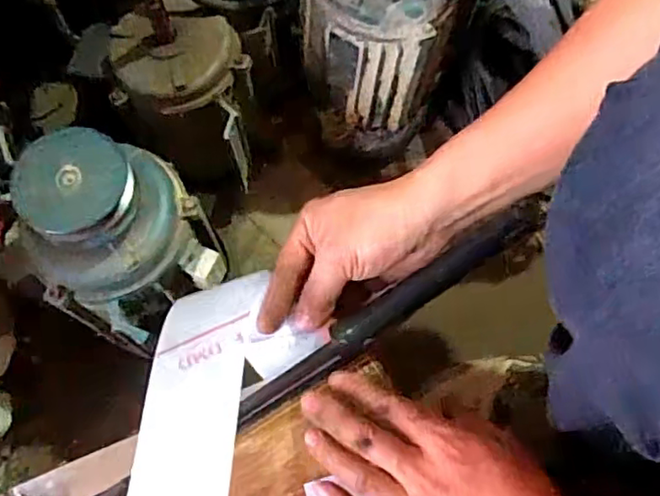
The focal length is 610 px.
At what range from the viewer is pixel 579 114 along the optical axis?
0.352 metres

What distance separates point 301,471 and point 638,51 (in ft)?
1.012

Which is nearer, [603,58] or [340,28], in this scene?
[603,58]

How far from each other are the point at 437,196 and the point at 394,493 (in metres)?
0.172

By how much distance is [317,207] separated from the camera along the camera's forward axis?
1.312ft

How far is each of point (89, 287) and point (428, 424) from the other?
24.7 centimetres

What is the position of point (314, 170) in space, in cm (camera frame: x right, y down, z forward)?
(-1.7, -8.6, 69.2)

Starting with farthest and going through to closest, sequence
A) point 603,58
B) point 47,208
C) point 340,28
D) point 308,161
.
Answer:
point 308,161 > point 340,28 > point 47,208 > point 603,58

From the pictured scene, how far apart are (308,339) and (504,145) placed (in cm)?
17.0

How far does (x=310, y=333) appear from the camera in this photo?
40.1 cm

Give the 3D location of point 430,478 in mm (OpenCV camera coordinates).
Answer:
(55, 128, 335)

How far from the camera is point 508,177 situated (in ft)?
1.202

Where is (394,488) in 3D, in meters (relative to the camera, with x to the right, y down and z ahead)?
(0.037, 0.136, 0.340)

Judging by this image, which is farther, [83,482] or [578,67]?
[83,482]

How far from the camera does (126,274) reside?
42.5 cm

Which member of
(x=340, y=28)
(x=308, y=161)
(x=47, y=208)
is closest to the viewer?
(x=47, y=208)

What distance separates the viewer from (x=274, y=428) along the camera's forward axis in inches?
15.44

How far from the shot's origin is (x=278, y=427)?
0.393m

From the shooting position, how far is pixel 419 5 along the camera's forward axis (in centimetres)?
50.2

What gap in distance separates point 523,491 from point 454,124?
0.453 metres

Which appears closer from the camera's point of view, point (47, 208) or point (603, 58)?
point (603, 58)

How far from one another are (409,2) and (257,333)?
0.957 feet

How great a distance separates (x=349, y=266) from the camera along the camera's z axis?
37.6 cm
